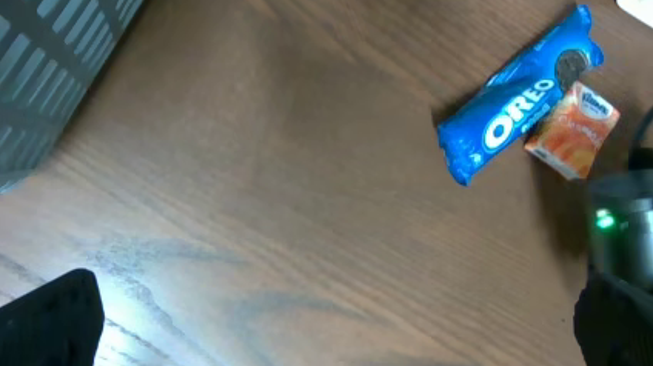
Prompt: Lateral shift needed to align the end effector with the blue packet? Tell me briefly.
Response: Lining my fingers up with the blue packet takes a sideways move of 15.4cm right.

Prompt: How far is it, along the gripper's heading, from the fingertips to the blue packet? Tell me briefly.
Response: Along the gripper's pointing direction, the blue packet lies ahead of the fingertips by 31.1cm.

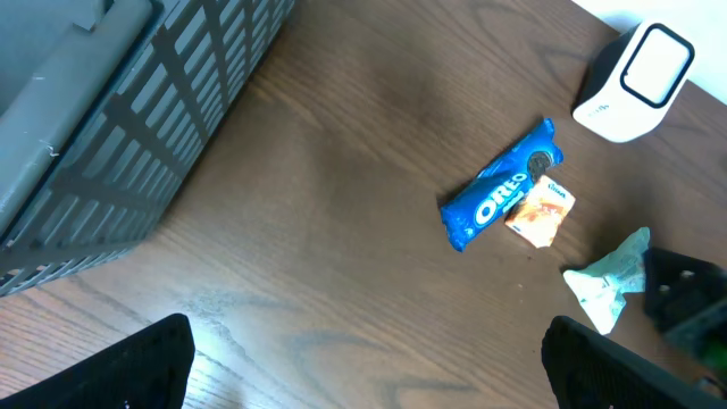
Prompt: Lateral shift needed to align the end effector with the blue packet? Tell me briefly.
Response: Lining my fingers up with the blue packet takes a sideways move of 15.7cm right.

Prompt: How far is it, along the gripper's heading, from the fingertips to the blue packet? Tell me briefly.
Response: Along the gripper's pointing direction, the blue packet lies ahead of the fingertips by 31.4cm.

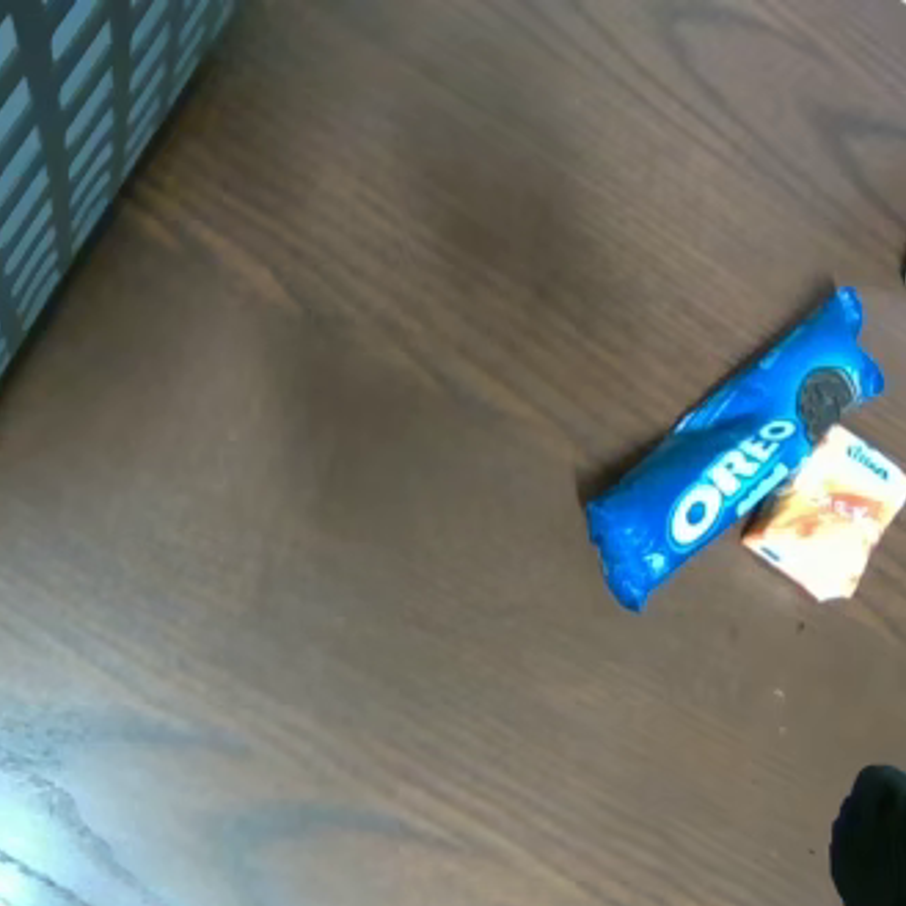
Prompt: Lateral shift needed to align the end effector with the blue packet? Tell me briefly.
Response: Lining my fingers up with the blue packet takes a sideways move of 15.4cm right.

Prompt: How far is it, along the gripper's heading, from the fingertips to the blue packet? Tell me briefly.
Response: Along the gripper's pointing direction, the blue packet lies ahead of the fingertips by 31.0cm.

